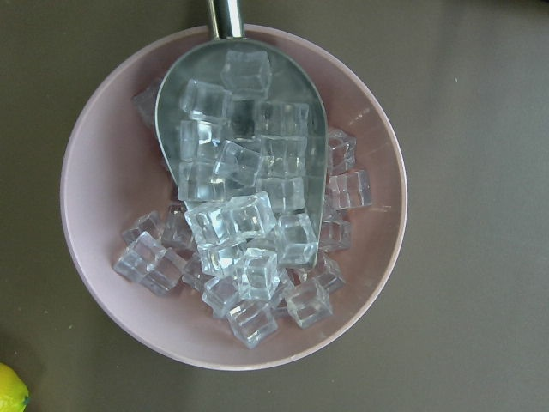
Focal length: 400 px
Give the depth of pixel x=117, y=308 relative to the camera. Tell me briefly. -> Approximately 9.5 inches.
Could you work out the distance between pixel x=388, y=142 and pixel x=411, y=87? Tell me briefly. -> Just about 4.6 inches.
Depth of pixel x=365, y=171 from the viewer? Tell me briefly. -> Roughly 10.7 inches from the viewpoint.
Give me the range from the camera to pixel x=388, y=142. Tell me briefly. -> Roughly 9.1 inches.
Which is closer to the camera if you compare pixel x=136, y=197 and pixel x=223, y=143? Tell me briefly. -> Pixel x=223, y=143, by the look of it.
